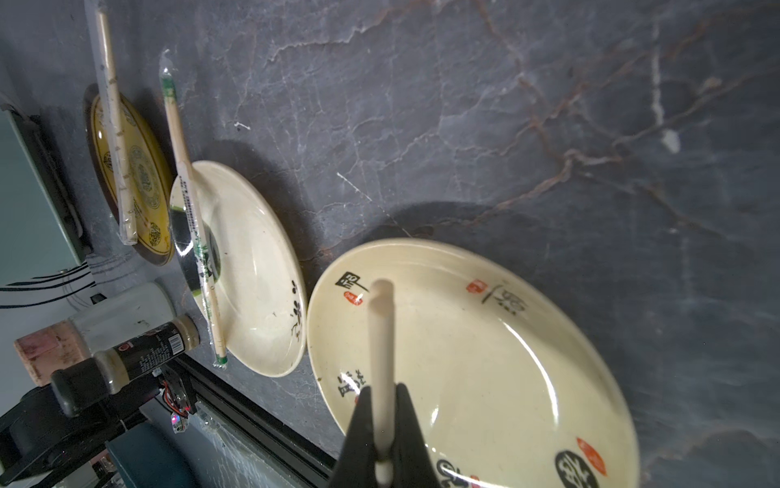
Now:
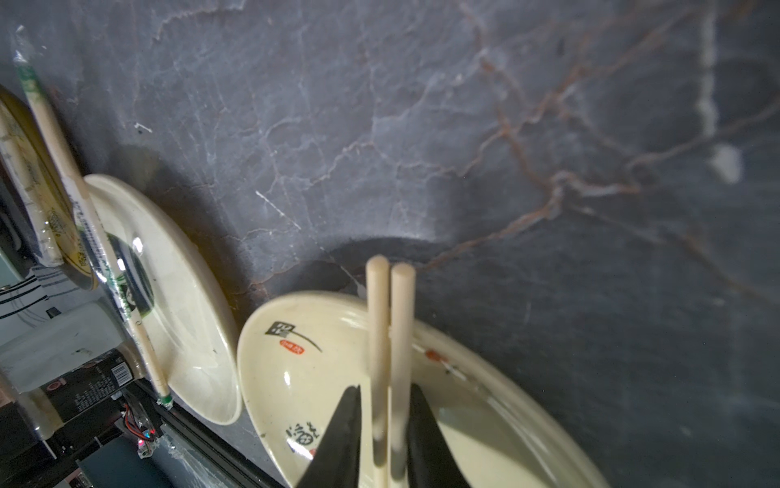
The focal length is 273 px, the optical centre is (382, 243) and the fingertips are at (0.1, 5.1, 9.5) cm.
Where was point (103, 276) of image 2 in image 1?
[184, 248]
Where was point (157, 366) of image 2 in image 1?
[220, 329]
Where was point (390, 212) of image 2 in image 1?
[447, 184]
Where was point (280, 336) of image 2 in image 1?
[345, 288]
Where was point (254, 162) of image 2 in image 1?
[340, 150]
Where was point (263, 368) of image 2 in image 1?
[327, 318]
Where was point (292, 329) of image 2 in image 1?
[357, 280]
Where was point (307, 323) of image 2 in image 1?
[373, 272]
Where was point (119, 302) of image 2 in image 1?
[200, 268]
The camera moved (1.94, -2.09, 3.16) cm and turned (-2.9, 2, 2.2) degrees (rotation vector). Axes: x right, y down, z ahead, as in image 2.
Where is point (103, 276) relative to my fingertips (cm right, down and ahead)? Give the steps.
In image 1: (184, 248)
Lens distortion: small
Without the rotation = (184, 248) rotated by (2.9, -2, -2.2) degrees = (169, 242)
Shift in x = 169 - 103 = 66 px
Pixels from centre = 169 - 382 = -213 px
Depth = (focal length * move right - pixels from centre * move ahead) / shift = (273 * 1.94 - (-213) * 3.16) / 66 = (529.62 - (-673.08)) / 66 = 1202.7 / 66 = 18.2 cm
Right of the camera = (x - centre x) * depth / focal length = (103 - 382) * 18.2 / 273 = -18.6 cm
Down from the camera = (y - centre y) * depth / focal length = (276 - 243) * 18.2 / 273 = 2.2 cm
From the fingertips = (right, down, depth) - fingertips = (-18.6, 2.2, 18.2) - (0.1, 5.1, 9.5) = (-18.7, -2.9, 8.7) cm
Between the fingers? no
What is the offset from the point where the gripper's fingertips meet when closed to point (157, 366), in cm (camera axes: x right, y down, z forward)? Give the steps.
In image 1: (220, 329)
Lens distortion: small
Without the rotation = (220, 329) rotated by (2.9, -2, -2.2) degrees = (213, 322)
Shift in x = 213 - 157 = 56 px
Pixels from centre = 213 - 382 = -169 px
Depth = (focal length * move right - pixels from centre * move ahead) / shift = (273 * 1.94 - (-169) * 3.16) / 56 = (529.62 - (-534.04)) / 56 = 1063.66 / 56 = 19.0 cm
Right of the camera ~ -15.7 cm
Down from the camera ~ 8.0 cm
From the fingertips = (right, down, depth) - fingertips = (-15.7, 8.0, 19.0) - (0.1, 5.1, 9.5) = (-15.8, 2.9, 9.5) cm
Between the fingers? no
